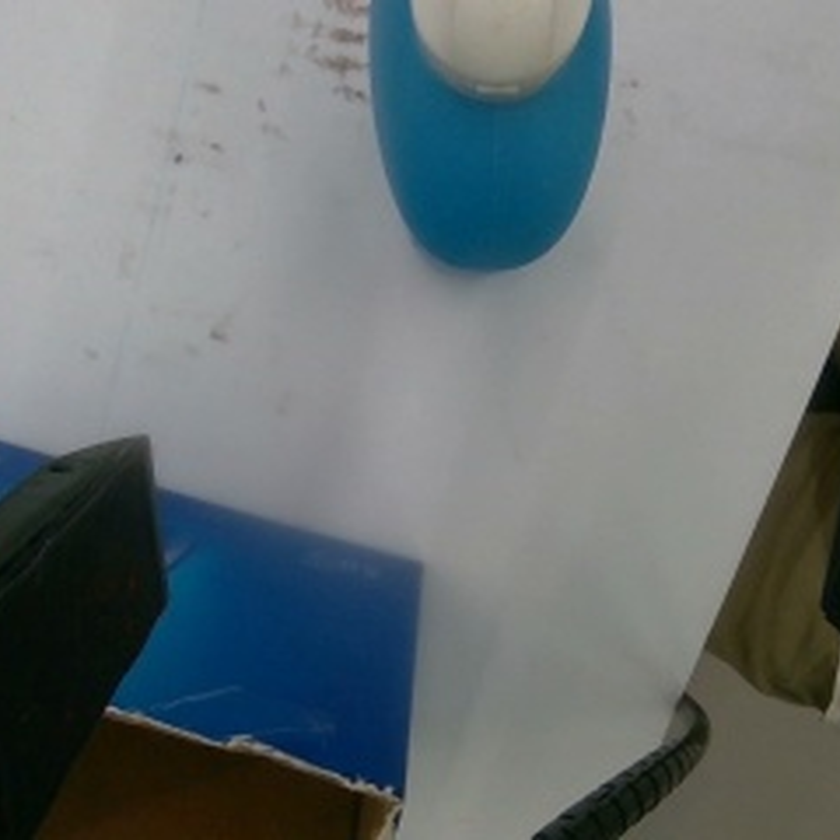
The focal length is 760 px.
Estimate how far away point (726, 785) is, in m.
1.069
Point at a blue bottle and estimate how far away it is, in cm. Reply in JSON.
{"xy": [491, 68], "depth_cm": 13.5}
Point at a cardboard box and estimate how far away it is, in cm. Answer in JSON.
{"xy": [250, 743], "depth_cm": 18.8}
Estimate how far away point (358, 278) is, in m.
0.321
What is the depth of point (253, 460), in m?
0.336
